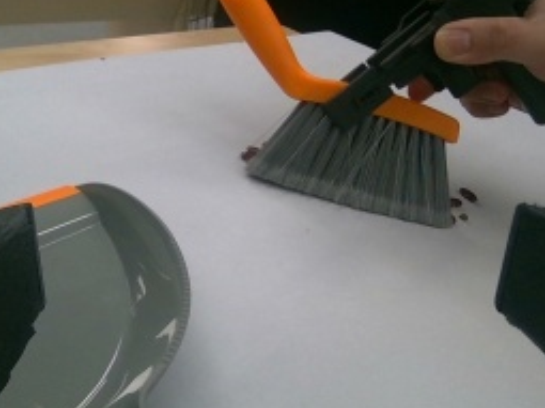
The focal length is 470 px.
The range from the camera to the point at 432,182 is 33 cm.
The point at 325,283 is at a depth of 26 cm.
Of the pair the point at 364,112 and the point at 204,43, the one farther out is the point at 204,43.
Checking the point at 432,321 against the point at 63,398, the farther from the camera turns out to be the point at 432,321.
